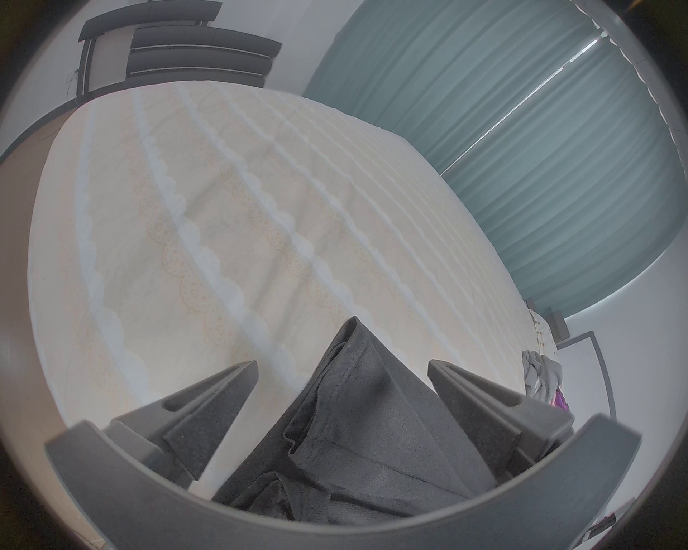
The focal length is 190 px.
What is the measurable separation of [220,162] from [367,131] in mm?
594

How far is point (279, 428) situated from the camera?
0.296 feet

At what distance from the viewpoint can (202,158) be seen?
0.462ft

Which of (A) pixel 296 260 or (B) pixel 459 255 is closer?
(A) pixel 296 260

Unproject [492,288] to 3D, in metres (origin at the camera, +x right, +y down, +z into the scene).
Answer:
(0.459, 0.043, 0.480)

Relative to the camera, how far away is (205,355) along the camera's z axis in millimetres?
88

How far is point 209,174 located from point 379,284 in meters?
0.20

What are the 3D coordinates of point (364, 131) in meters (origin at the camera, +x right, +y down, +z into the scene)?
(0.067, -0.478, 0.521)

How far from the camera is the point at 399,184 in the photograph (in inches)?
15.24

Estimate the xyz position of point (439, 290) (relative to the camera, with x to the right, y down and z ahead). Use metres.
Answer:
(0.146, 0.024, 0.265)

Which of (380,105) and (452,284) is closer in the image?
(452,284)

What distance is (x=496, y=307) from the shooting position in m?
0.42

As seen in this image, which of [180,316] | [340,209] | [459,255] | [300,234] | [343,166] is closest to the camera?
[180,316]

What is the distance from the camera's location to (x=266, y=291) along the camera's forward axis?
12.8cm

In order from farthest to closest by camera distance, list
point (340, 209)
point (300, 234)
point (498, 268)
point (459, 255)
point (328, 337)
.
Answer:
point (498, 268) → point (459, 255) → point (340, 209) → point (300, 234) → point (328, 337)

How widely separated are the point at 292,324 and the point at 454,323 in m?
0.24

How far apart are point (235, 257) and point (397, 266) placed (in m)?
0.18

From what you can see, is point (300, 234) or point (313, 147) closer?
point (300, 234)

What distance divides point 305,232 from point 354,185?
14.6 centimetres

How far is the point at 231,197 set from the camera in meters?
0.14

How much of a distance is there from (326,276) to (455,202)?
93.6 centimetres

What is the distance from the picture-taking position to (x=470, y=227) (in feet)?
2.31

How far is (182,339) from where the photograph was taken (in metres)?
0.08
